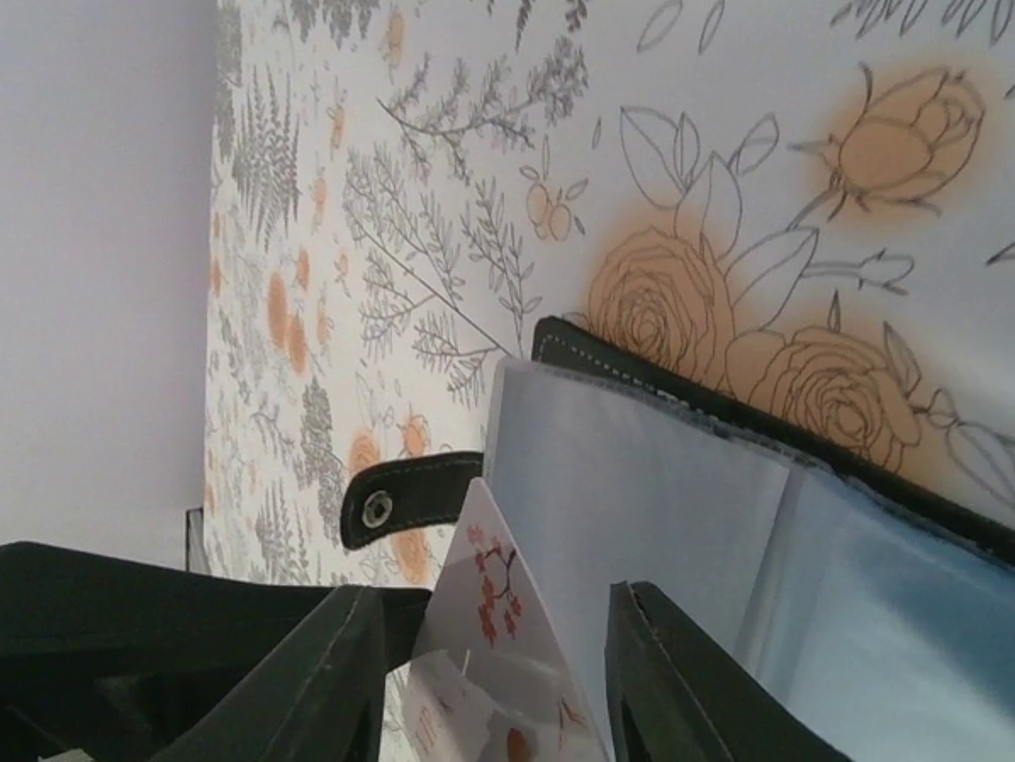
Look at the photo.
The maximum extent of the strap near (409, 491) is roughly 0.038 meters.
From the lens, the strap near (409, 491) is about 0.186 meters away.
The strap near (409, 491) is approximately 0.019 meters in width.
